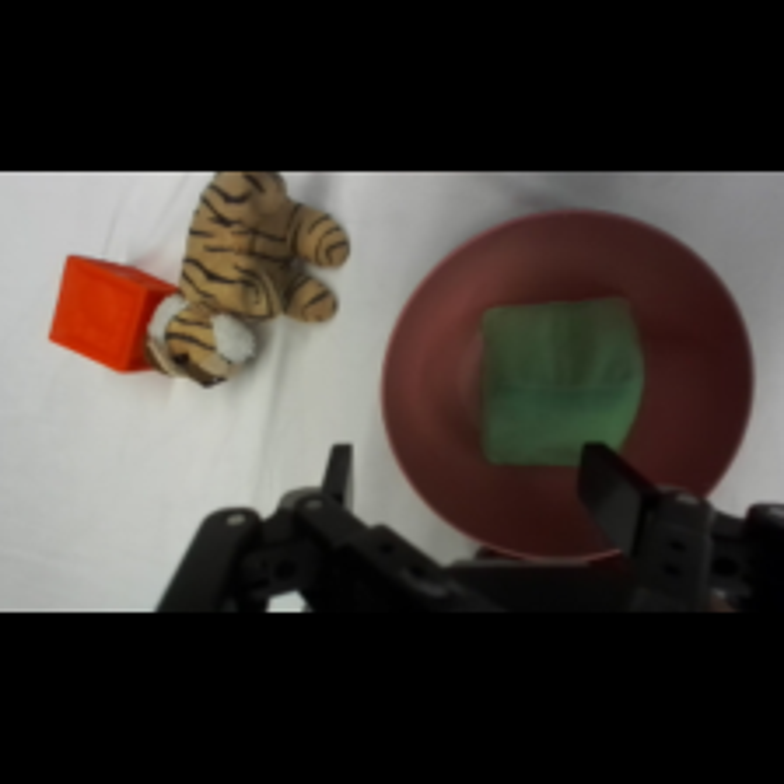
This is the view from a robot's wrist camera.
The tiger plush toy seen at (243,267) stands 8 centimetres high.
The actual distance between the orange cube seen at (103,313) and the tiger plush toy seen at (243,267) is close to 10 centimetres.
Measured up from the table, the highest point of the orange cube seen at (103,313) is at 5 centimetres.
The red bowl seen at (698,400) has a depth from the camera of 23 centimetres.
